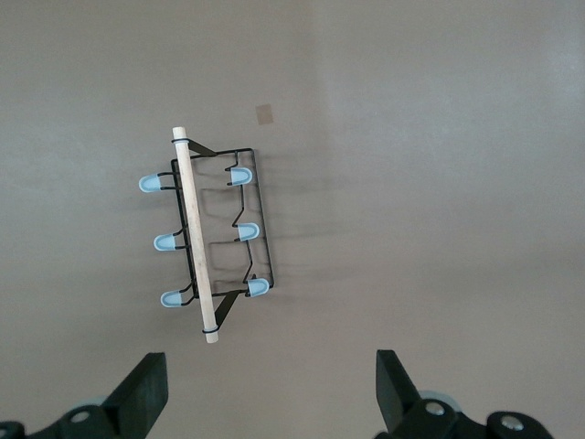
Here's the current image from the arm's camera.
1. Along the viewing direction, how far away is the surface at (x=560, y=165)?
56.8 cm.
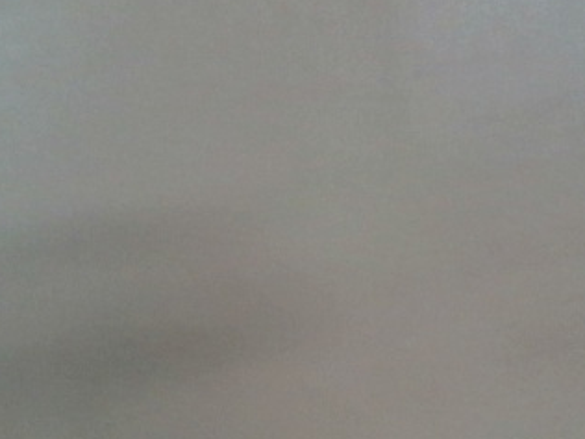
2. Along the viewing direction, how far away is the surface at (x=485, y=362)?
57.9 cm.
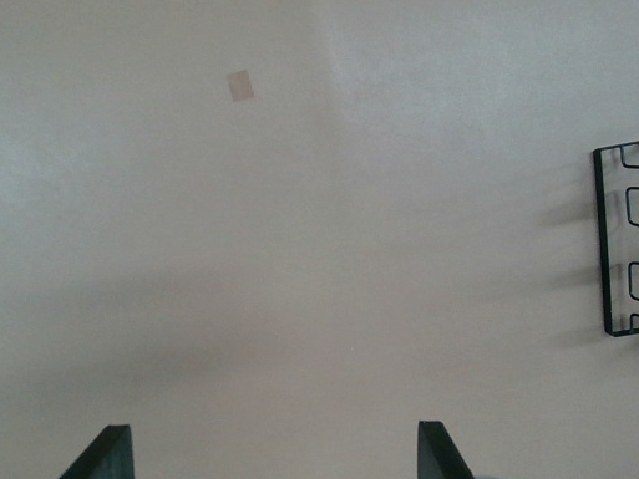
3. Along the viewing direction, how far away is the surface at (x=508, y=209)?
56.1 cm.
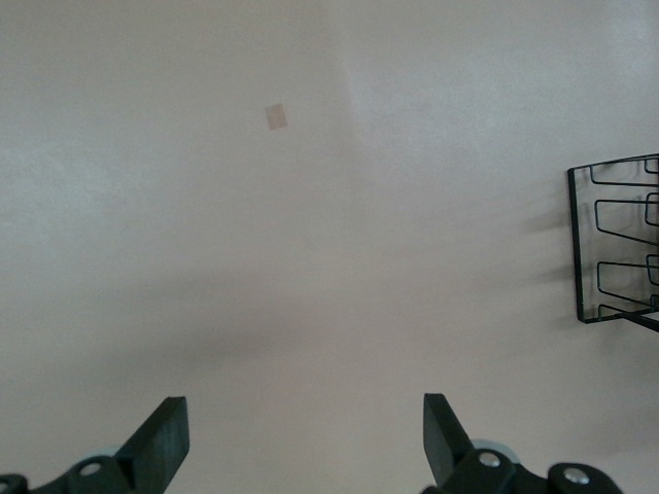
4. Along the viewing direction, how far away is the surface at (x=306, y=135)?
53.0 cm.
